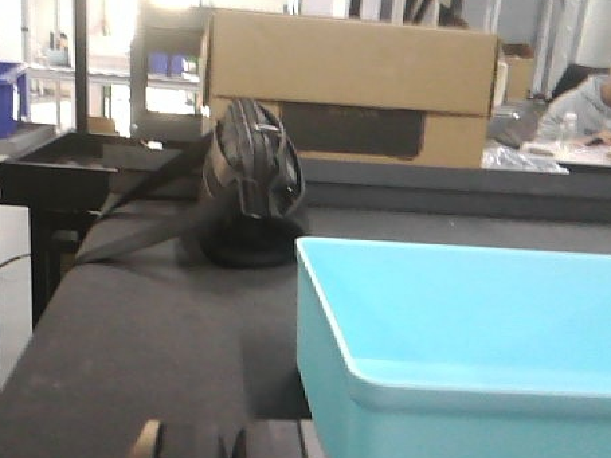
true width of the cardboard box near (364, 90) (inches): 8.4
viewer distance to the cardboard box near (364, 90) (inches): 42.8
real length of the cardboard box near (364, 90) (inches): 18.6
